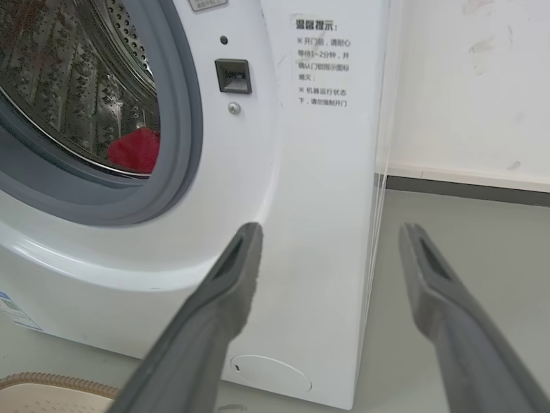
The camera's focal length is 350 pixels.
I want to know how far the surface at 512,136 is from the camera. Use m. 0.713 m
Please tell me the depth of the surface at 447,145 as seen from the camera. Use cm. 78.7 cm
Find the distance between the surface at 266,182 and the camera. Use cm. 27.5 cm
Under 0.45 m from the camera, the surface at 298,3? yes
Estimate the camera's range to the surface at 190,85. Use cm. 25.8 cm
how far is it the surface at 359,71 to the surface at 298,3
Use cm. 4.7 cm
